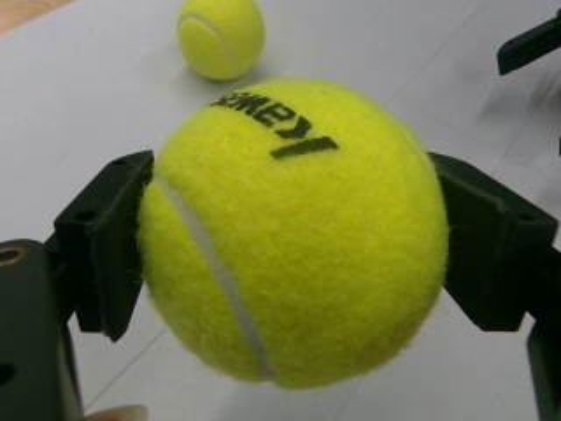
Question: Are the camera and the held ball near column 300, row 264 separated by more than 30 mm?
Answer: yes

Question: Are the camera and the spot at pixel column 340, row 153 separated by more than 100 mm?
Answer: no

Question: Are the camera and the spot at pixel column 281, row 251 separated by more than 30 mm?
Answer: yes

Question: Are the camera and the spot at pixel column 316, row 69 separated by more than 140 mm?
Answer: yes

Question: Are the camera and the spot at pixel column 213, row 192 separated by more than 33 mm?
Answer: yes

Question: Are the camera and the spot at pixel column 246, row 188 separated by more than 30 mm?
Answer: yes

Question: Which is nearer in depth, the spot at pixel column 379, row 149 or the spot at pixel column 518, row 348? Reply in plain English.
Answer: Comparing the spot at pixel column 379, row 149 and the spot at pixel column 518, row 348, the smaller distance from the camera belongs to the spot at pixel column 379, row 149.

